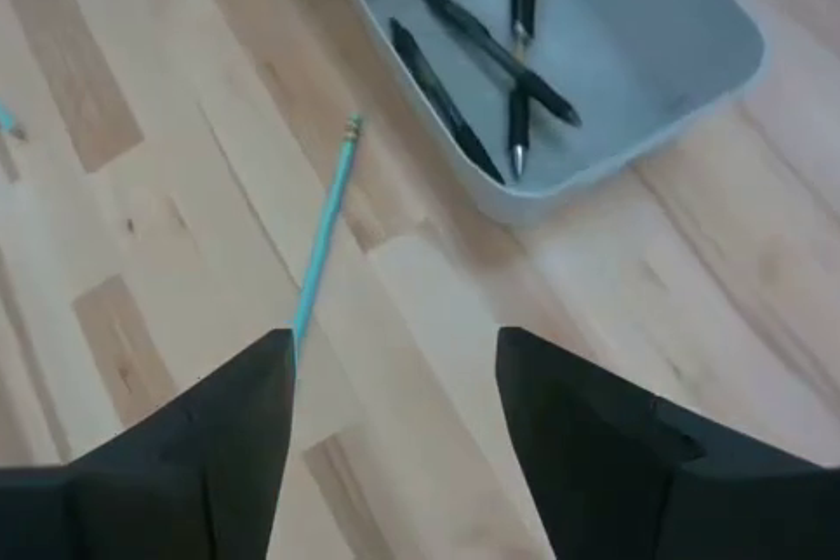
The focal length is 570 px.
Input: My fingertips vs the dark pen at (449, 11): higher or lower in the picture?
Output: lower
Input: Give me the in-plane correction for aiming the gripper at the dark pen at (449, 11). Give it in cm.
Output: 5.6 cm right and 7.2 cm up
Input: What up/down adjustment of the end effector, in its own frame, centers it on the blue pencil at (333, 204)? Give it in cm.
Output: 3.8 cm down
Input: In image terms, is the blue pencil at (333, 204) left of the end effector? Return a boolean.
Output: true
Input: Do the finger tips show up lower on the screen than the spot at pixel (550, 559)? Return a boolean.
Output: false
